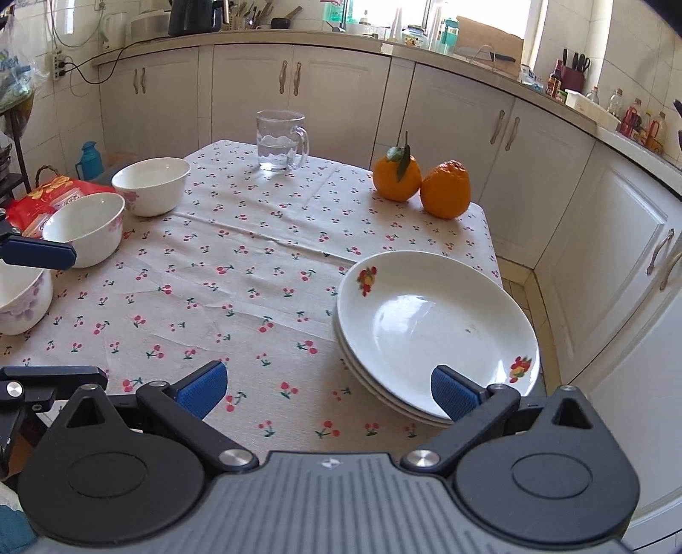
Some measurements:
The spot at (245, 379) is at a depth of 22.7 cm.
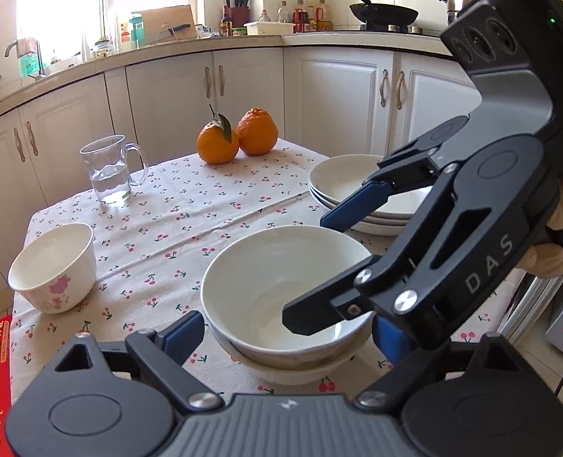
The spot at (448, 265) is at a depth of 6.9 cm.
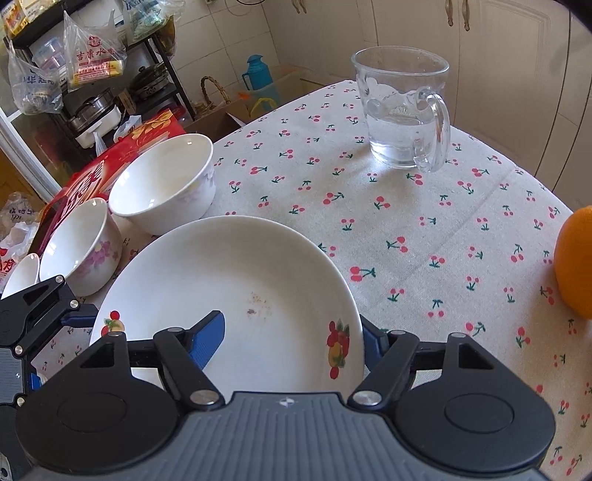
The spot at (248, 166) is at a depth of 27.4 cm.
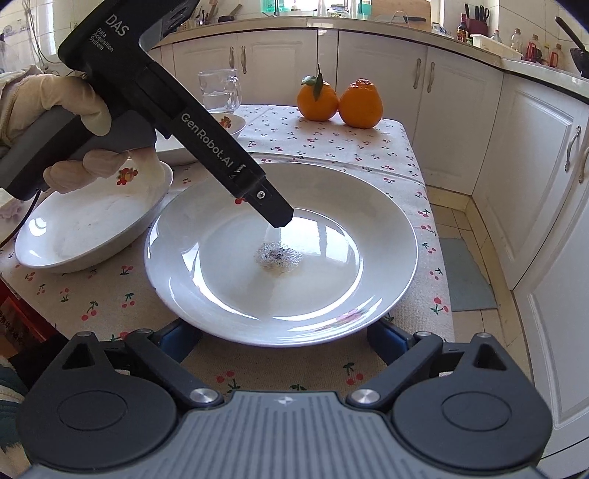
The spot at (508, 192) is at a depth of 77.7 cm.
